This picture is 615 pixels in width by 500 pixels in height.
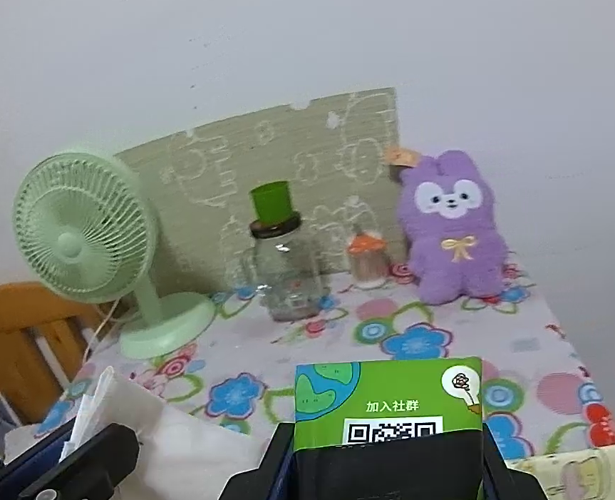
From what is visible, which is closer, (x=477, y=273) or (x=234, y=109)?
(x=477, y=273)

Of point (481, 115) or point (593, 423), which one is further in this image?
point (481, 115)

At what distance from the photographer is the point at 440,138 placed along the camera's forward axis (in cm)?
62.5

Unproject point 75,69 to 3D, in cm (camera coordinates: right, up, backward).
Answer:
(-40.8, 32.3, -64.0)

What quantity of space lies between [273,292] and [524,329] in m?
0.329

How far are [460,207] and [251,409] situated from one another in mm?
363

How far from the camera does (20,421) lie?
892 millimetres

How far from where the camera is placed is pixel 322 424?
0.326 ft

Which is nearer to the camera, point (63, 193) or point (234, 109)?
point (63, 193)

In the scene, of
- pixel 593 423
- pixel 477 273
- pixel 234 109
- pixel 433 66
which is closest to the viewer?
pixel 593 423

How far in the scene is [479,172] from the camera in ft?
2.078

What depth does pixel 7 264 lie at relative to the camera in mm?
798

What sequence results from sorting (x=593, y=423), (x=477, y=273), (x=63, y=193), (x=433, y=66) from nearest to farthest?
(x=593, y=423), (x=63, y=193), (x=477, y=273), (x=433, y=66)

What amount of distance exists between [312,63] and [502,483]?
625 mm

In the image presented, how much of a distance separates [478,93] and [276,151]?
1.033 feet

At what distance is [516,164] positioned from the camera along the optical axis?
619mm

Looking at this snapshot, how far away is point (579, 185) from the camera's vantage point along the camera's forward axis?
61.1 centimetres

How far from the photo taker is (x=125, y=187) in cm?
49.9

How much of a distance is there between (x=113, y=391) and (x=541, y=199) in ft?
2.214

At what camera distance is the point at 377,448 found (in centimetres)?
9.0

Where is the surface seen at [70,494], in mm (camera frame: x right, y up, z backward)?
(-71, -64, -97)

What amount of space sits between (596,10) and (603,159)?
25.3 cm

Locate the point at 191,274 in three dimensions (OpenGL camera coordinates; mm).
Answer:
(-207, -38, -765)
